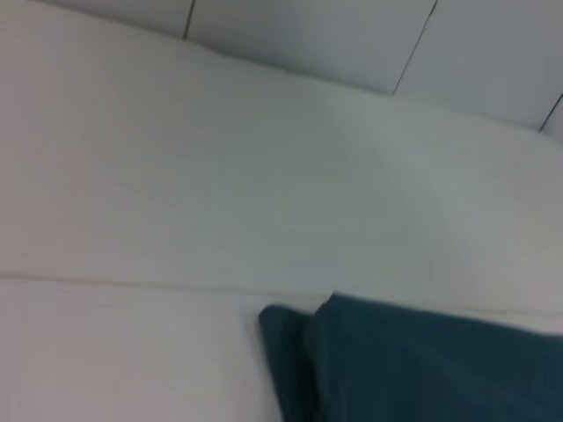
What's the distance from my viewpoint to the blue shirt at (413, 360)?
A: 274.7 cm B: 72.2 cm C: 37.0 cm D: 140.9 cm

C

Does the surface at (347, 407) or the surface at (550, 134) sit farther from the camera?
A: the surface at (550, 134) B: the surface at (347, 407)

A

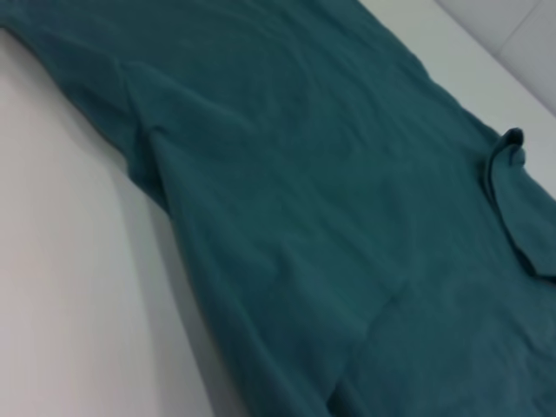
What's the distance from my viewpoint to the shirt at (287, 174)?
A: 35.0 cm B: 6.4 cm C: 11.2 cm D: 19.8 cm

A

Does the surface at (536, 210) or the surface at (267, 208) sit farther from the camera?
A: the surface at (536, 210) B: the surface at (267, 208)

A

